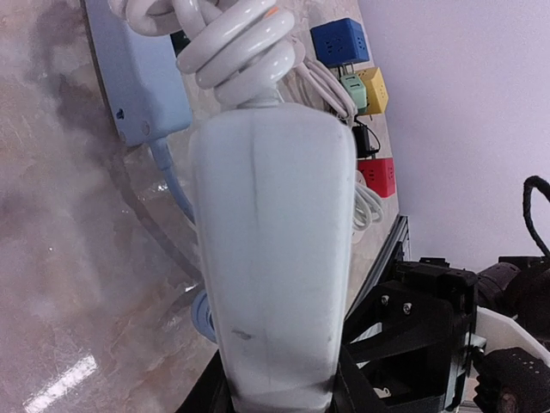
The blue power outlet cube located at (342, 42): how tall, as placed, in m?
0.060 meters
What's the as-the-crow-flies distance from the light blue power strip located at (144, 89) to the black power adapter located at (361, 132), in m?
0.344 meters
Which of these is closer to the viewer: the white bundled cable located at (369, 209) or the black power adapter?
the white bundled cable
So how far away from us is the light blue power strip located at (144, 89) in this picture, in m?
0.137 meters
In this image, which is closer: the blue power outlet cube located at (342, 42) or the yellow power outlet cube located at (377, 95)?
the blue power outlet cube
